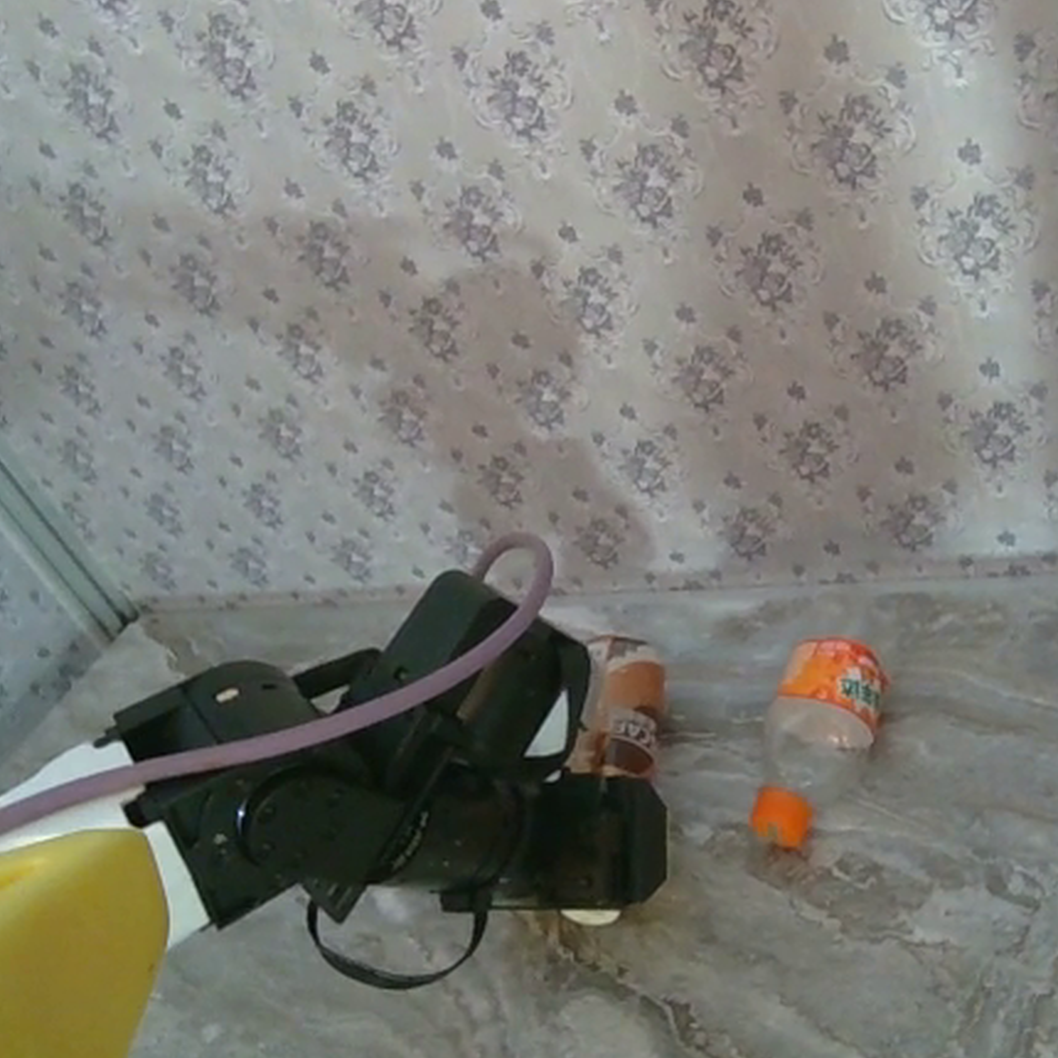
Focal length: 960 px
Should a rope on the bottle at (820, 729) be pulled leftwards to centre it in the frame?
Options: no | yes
yes
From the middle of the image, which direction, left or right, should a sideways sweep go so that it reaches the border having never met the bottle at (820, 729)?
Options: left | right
left
